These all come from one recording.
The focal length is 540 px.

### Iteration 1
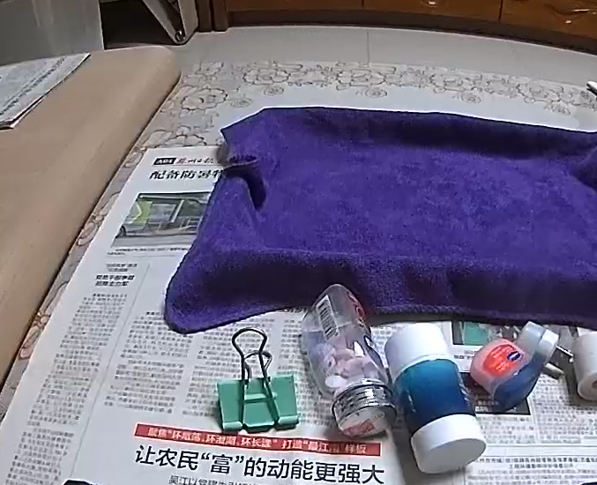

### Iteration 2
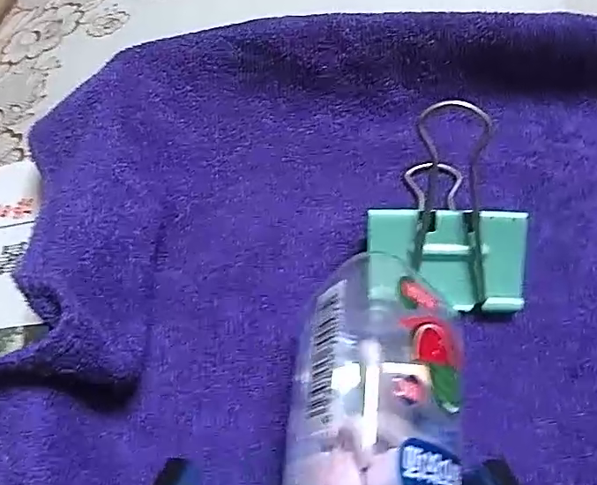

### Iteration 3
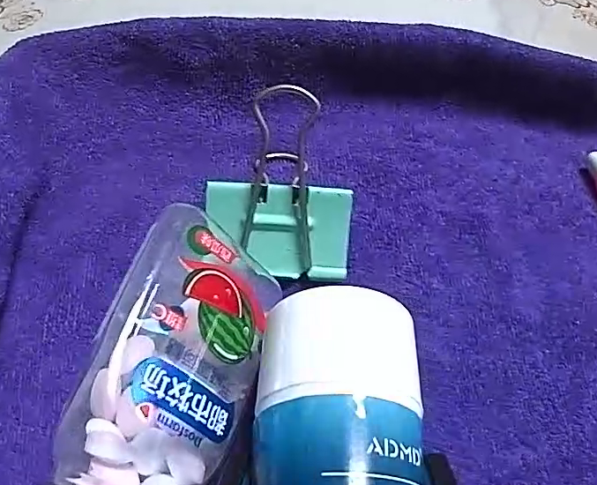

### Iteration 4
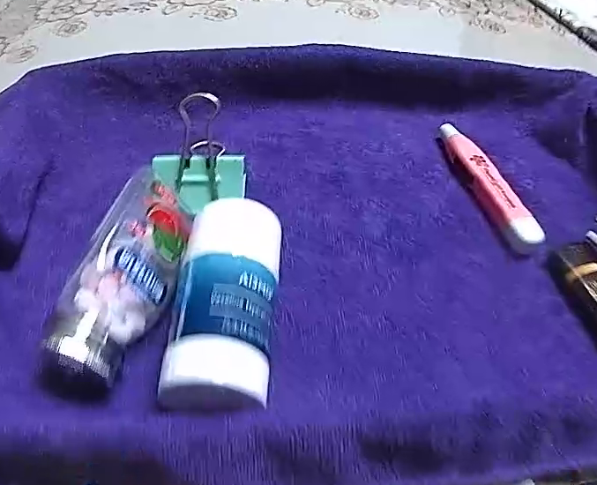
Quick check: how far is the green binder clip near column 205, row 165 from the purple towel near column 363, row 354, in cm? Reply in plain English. My estimate is 10.6 centimetres.
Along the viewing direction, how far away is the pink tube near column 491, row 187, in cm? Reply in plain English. Maybe 25.0 centimetres.
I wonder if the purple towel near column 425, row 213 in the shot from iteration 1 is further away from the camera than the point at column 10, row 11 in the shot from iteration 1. no
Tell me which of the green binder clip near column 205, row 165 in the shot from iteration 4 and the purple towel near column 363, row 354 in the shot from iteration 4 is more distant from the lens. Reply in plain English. The green binder clip, I'd say.
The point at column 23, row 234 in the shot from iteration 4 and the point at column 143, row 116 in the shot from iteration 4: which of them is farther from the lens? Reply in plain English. That's the point at column 143, row 116 in the shot from iteration 4.
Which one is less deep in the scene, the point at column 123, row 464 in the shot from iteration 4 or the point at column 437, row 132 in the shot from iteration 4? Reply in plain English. It looks like the point at column 123, row 464 in the shot from iteration 4 is nearer.
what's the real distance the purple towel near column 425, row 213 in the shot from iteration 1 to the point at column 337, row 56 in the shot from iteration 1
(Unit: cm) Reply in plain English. approx 157.9 centimetres
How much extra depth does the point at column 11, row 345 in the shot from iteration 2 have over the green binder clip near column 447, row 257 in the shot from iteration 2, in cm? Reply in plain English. by 2.1 centimetres
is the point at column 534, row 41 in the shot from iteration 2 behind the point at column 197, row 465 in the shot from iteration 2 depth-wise yes
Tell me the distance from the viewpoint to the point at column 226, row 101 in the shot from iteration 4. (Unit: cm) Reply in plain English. It's roughly 28.7 centimetres from the lens.
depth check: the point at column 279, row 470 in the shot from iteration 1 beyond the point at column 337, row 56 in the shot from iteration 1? no
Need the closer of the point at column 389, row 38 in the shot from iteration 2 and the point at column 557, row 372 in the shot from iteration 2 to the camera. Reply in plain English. Should be the point at column 557, row 372 in the shot from iteration 2.
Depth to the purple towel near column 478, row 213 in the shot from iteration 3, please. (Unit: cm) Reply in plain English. It's roughly 17.8 centimetres from the lens.
